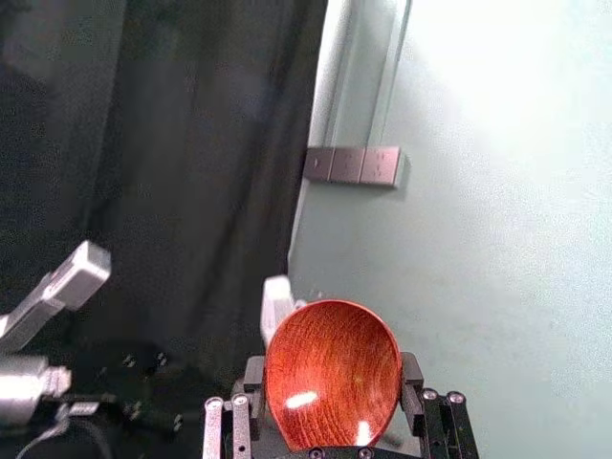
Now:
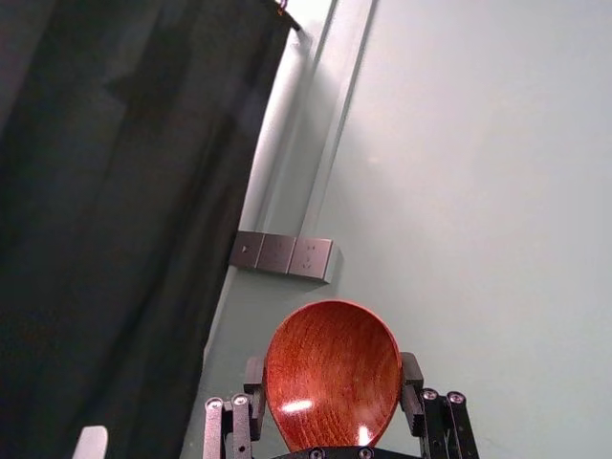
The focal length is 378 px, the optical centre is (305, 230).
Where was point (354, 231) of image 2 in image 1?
[420, 138]
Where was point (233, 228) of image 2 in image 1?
[303, 147]
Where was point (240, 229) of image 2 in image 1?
[310, 145]
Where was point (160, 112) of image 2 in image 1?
[230, 37]
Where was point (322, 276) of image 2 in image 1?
[392, 182]
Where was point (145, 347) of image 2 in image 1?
[242, 251]
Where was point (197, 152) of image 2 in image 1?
[266, 73]
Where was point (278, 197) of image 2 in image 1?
[343, 111]
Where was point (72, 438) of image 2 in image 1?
[197, 321]
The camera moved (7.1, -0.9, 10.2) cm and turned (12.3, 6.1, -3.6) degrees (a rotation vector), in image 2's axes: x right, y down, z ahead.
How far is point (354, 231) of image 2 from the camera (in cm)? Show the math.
Same point in image 1: (420, 138)
Lens distortion: small
Without the rotation = (420, 138) rotated by (-12.3, -6.1, 3.6) degrees = (378, 228)
Disparity in x = 378 − 354 = 24 px
Pixels from centre = 378 − 305 = 73 px
Depth = (focal length × move right − pixels from centre × move ahead) / disparity = (378 × 7.1 − 73 × 10.2) / 24 = (2683.8 − 744.6) / 24 = 1939.2 / 24 = 80.8 cm
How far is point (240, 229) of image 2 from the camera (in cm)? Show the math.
Same point in image 1: (310, 145)
Lens distortion: small
Without the rotation = (310, 145) rotated by (-12.3, -6.1, 3.6) degrees = (273, 227)
Disparity in x = 273 − 240 = 33 px
Pixels from centre = 273 − 305 = -32 px
Depth = (focal length × move right − pixels from centre × move ahead) / disparity = (378 × 7.1 − (-32) × 10.2) / 33 = (2683.8 − (-326.4)) / 33 = 3010.2 / 33 = 91.2 cm
